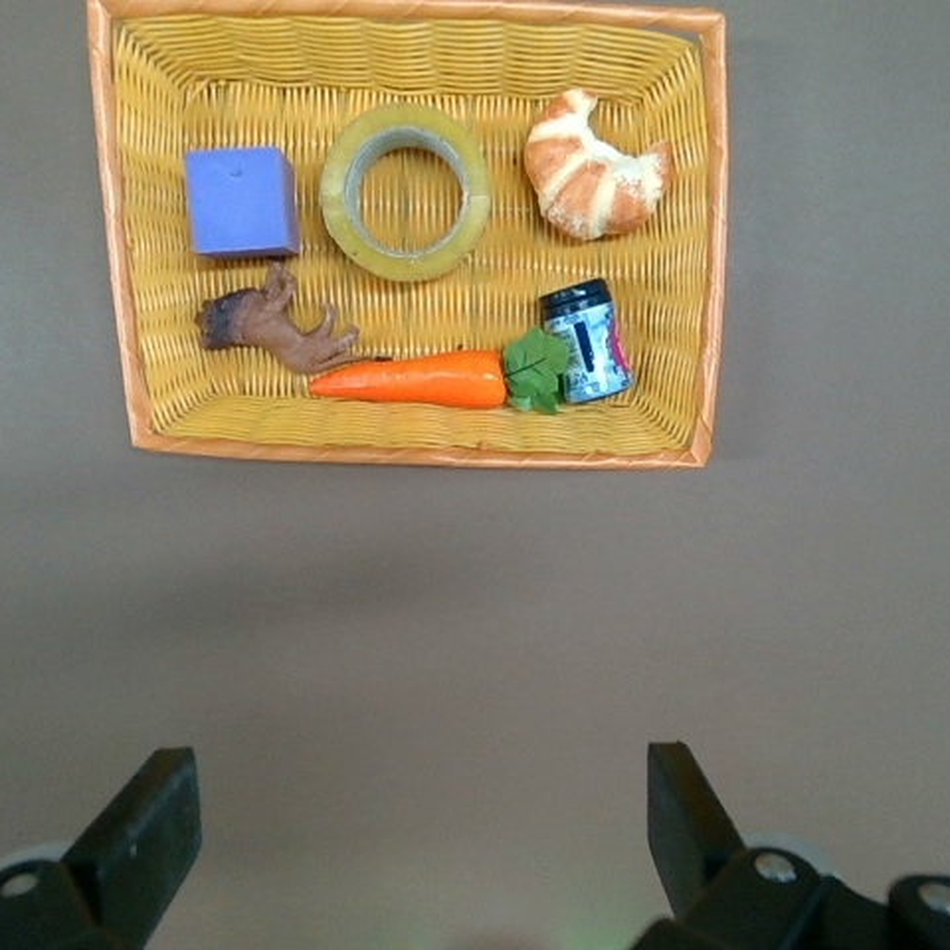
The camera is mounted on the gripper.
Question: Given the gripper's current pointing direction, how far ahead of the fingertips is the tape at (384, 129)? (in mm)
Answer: About 357 mm.

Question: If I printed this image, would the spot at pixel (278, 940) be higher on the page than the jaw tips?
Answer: No.

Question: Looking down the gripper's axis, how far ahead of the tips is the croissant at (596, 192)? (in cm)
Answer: About 35.8 cm.

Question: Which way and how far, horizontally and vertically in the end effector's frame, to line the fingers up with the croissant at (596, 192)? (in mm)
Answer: Right by 93 mm, up by 205 mm.

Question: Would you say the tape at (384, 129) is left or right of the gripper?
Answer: Left.

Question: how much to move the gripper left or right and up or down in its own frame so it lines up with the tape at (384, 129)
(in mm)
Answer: Left by 44 mm, up by 244 mm.

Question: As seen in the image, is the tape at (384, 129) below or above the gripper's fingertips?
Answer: Above.

